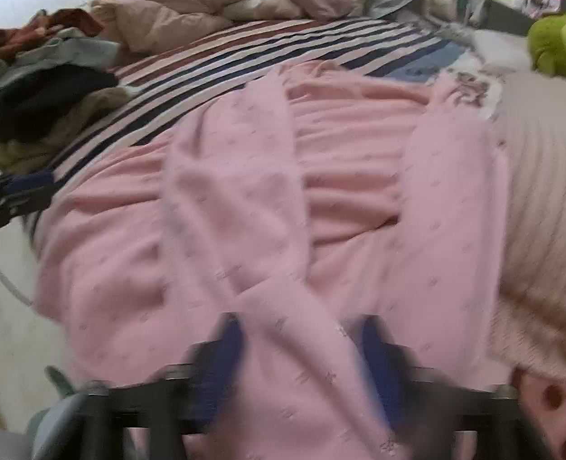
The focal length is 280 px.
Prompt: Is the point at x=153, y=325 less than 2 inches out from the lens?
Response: no

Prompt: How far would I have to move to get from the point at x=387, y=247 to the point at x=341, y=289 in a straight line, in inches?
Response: 1.5

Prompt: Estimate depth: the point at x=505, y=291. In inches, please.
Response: 4.8

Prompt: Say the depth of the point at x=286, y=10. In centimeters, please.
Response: 83.1

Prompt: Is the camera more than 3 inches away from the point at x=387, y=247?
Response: yes

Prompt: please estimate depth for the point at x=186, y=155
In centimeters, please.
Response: 21.1

